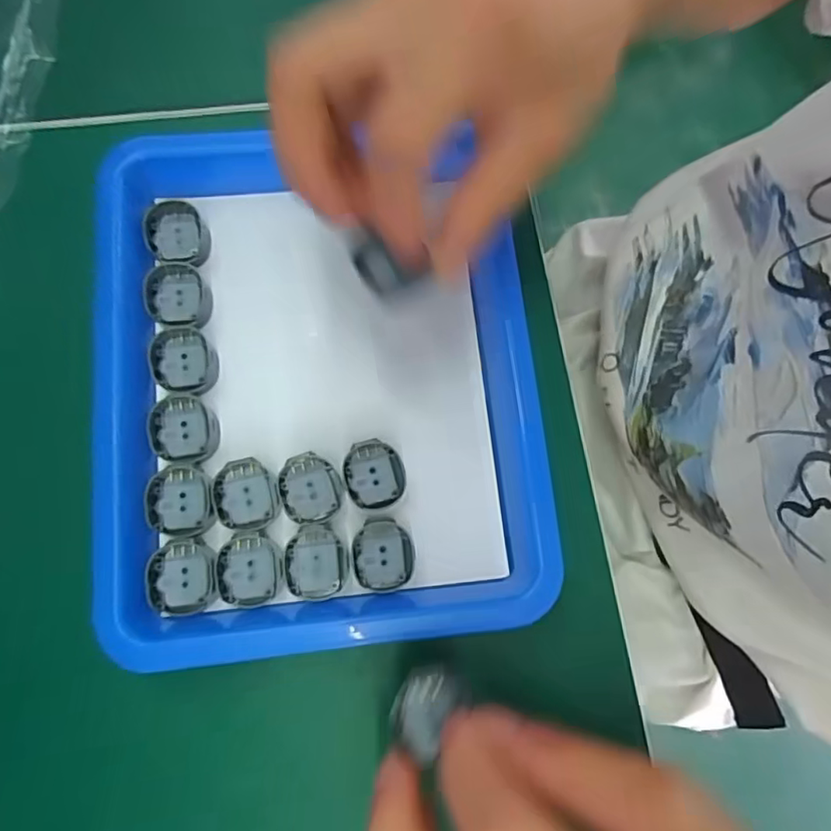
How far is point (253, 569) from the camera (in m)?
0.228
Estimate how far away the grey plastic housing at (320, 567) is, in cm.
23.2
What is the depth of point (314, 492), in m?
0.237
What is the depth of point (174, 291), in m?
0.250
